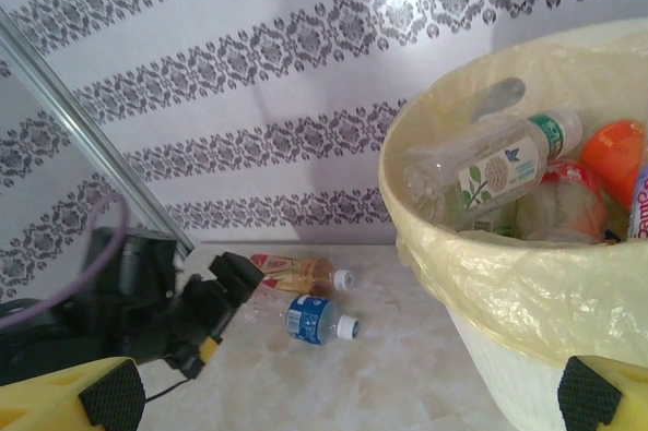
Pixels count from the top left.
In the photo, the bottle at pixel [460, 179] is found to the right of the gripper.
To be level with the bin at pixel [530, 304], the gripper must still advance one hundred millimetres.
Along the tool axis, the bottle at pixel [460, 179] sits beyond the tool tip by one hundred ninety-six millimetres.
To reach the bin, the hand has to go right.
